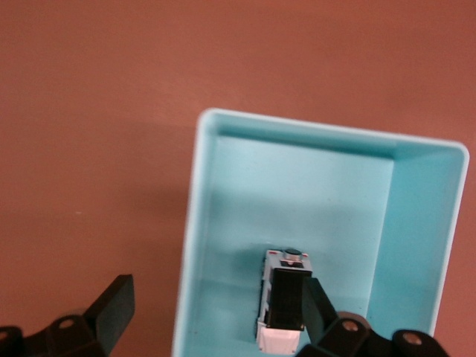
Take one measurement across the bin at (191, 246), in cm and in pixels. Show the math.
True size: about 24.6 cm
Edge pixels: (185, 231), (446, 265)
Size in pixels = sqrt((446 - 185)^2 + (265 - 231)^2) = 263 px
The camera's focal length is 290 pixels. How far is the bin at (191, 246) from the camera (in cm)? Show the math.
Distance = focal length * true size / size in pixels = 290 * 24.6 / 263 = 27.1 cm
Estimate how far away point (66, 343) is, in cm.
9.6
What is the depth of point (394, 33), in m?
0.34
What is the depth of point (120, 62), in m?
0.34
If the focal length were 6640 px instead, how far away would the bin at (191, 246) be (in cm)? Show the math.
Distance = focal length * true size / size in pixels = 6640 * 24.6 / 263 = 621.1 cm
